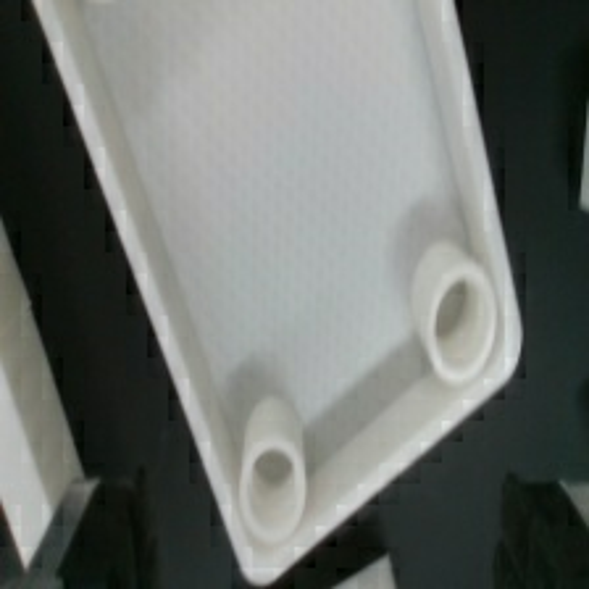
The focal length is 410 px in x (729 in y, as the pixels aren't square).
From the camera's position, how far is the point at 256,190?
21.1 centimetres

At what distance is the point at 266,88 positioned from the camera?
20.4 centimetres

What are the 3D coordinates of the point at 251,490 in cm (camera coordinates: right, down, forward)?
(-2.4, 5.7, 21.1)

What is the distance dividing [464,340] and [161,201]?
0.517 ft

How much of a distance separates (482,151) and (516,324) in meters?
0.051

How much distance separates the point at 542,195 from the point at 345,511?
0.140 m

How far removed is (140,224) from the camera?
0.629 feet

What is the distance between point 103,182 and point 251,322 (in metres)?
0.080

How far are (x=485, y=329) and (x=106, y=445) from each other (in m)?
0.200

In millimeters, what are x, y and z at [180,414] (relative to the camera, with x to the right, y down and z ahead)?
(-65, 38, 227)

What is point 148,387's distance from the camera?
0.224 meters

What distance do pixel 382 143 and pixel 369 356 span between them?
6.5cm

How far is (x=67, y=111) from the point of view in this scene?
200 millimetres

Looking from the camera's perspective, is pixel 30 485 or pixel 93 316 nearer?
pixel 30 485

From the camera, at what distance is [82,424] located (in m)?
0.225

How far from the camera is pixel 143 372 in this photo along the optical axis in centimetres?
22.2

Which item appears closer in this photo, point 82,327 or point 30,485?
point 30,485

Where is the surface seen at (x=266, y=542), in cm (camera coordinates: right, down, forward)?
(-1.6, 7.2, 21.0)

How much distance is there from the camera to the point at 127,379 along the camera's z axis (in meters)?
0.222

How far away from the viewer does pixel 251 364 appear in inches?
8.86
